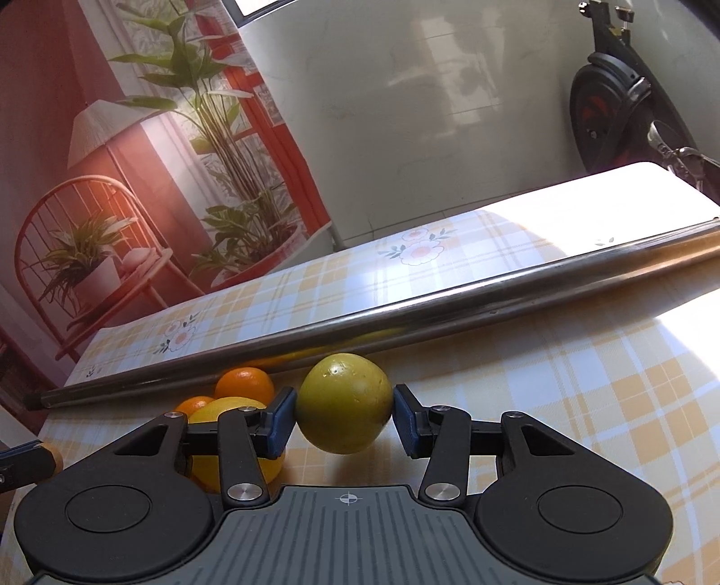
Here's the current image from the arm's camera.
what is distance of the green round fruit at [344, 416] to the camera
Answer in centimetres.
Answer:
From the lens, the green round fruit at [344, 416] is about 12.5 centimetres away.
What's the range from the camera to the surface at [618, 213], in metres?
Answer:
In camera coordinates, the surface at [618, 213] has a depth of 0.213 metres.
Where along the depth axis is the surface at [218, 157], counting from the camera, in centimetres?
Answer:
From where the picture was taken, the surface at [218, 157] is about 81.6 centimetres away.
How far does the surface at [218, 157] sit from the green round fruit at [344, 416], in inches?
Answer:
In the real scene, the green round fruit at [344, 416] and the surface at [218, 157] are separated by 35.8 inches, point to point.
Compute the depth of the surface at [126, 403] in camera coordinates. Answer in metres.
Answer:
The depth of the surface at [126, 403] is 0.291 metres.
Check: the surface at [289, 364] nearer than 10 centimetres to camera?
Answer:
no
